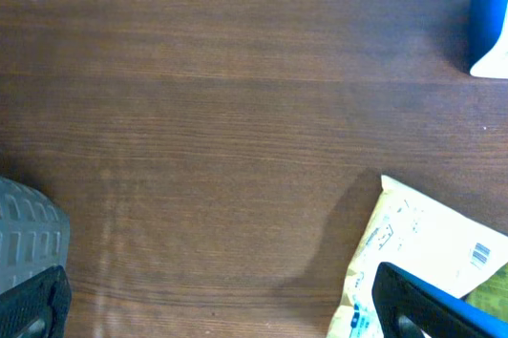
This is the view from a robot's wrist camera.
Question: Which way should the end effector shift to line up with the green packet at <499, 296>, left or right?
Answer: Right.

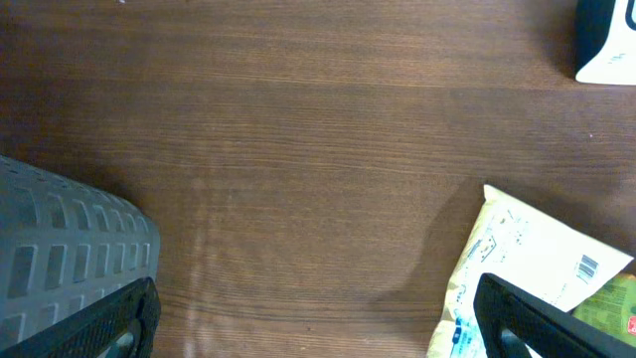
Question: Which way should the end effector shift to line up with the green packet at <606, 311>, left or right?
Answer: Right.

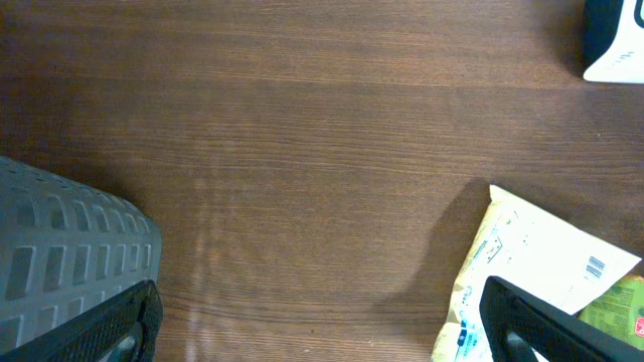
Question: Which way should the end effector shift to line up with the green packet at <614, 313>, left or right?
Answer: Right.

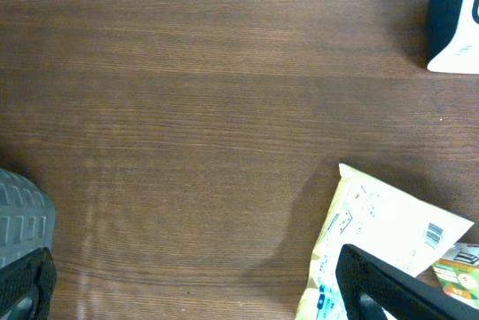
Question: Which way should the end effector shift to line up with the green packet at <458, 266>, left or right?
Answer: Right.

